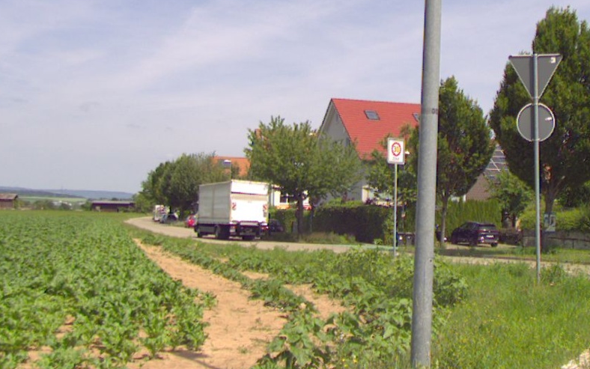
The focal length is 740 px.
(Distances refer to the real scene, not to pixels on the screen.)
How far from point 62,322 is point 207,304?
13.2 feet

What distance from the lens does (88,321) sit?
36.0ft

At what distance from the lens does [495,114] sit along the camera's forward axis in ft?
101

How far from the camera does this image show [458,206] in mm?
53747

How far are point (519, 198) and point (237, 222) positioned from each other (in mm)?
22630

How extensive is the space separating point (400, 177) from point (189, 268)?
24.8 metres

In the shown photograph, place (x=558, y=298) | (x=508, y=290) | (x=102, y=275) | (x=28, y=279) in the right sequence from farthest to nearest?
(x=102, y=275)
(x=28, y=279)
(x=508, y=290)
(x=558, y=298)

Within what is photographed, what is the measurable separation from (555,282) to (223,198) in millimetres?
36655

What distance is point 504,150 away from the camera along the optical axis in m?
30.2

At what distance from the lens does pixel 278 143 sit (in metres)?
46.9

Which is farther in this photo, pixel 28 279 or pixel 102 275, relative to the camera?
pixel 102 275

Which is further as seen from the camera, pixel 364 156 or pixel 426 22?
pixel 364 156

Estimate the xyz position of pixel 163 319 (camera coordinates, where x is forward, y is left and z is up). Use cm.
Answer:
(1241, 217, -216)

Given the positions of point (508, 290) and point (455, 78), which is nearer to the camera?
point (508, 290)

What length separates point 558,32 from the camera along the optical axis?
29.9 metres

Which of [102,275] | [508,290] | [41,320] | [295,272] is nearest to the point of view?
[41,320]

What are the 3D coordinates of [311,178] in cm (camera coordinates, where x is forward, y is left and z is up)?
(4580, -103, 34)

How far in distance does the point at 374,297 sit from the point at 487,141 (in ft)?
77.3

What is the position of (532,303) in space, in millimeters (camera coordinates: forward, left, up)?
(9399, -3048, -1471)

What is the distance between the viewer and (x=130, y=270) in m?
18.0

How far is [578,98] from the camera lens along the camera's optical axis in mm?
28044

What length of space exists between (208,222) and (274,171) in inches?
227

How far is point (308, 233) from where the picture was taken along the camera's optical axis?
50.2 m
